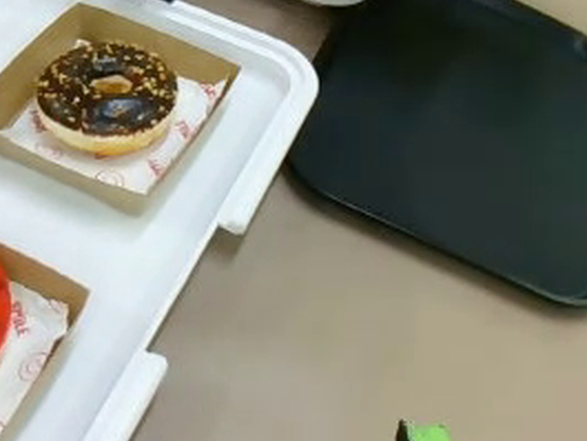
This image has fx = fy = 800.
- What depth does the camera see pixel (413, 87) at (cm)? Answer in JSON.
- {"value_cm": 63.7}
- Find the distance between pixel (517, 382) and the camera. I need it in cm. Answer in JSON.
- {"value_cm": 48.2}
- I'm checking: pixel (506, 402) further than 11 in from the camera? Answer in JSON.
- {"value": true}
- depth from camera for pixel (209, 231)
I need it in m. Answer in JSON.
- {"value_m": 0.467}
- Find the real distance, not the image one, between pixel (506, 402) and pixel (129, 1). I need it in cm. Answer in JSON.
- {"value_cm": 38.9}
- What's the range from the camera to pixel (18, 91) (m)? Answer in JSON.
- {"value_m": 0.504}
